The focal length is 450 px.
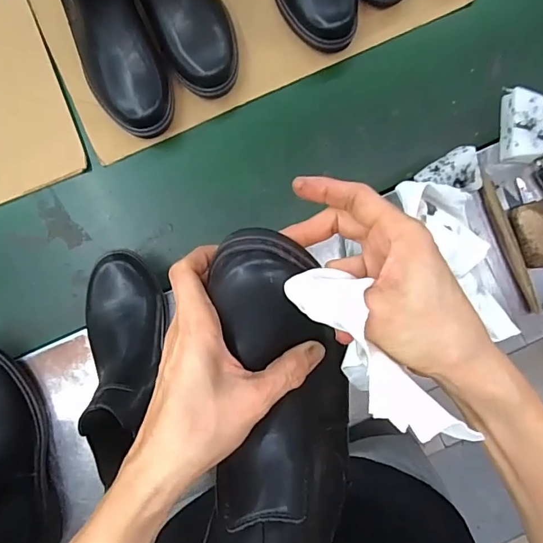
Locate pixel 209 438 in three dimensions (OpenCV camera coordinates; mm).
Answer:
(-33, 89, 238)

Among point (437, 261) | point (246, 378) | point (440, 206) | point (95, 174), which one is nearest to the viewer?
point (437, 261)

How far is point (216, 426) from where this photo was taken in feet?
0.792

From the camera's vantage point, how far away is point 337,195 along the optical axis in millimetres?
267

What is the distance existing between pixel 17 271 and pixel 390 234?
0.484 metres

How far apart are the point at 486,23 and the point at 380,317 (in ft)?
1.748

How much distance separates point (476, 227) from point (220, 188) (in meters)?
0.312

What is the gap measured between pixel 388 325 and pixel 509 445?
0.102 meters

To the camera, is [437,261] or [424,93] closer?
[437,261]

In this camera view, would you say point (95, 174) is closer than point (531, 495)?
No

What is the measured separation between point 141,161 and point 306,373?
392mm

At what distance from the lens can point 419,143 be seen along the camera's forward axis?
1.801 ft

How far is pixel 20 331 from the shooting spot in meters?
0.544

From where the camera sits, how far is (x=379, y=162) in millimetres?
553

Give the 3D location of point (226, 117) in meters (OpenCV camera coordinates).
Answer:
(-0.058, -0.197, 0.570)

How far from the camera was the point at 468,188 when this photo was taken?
50.3 centimetres

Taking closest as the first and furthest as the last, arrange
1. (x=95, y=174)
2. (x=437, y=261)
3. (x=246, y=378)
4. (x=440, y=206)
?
(x=437, y=261) → (x=246, y=378) → (x=440, y=206) → (x=95, y=174)

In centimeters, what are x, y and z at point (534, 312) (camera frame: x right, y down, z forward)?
(30.4, 4.8, 52.7)

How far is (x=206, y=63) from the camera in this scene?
0.522 m

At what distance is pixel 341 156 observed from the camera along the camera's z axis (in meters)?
0.557

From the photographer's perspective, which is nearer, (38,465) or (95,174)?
(38,465)

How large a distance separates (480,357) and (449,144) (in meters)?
0.395

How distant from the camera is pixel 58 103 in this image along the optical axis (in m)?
0.557
